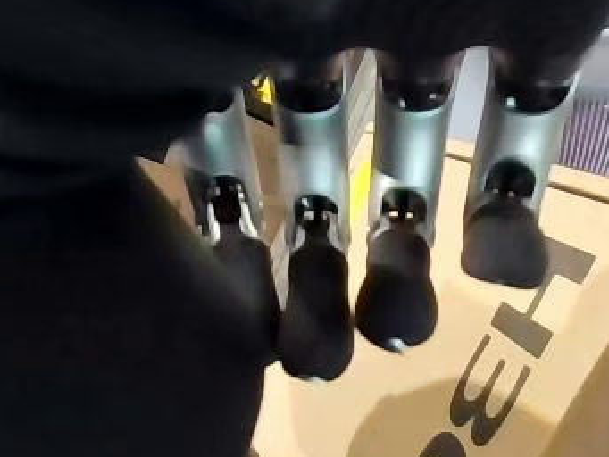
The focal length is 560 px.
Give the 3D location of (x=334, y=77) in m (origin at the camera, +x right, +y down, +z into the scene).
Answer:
(0.006, -0.028, 0.112)

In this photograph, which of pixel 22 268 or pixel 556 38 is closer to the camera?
pixel 22 268

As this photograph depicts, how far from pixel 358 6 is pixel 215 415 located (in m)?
0.054

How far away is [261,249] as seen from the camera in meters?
0.121

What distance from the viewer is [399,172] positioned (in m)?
0.126

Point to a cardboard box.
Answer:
[554,384]

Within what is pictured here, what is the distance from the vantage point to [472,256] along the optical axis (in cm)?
11.8

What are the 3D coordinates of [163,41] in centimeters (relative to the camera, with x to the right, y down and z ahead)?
(-1.4, -1.8, 6.0)

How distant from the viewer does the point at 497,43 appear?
0.294 feet

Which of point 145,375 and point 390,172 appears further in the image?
point 390,172

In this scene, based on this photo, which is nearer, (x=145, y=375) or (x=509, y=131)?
(x=145, y=375)

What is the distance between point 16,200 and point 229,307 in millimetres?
29

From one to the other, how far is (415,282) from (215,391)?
0.180 feet

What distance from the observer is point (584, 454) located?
194 millimetres

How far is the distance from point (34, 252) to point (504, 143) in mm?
90

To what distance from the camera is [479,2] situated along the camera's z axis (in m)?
0.078

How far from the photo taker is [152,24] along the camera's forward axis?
58 millimetres

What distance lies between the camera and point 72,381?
0.194 ft
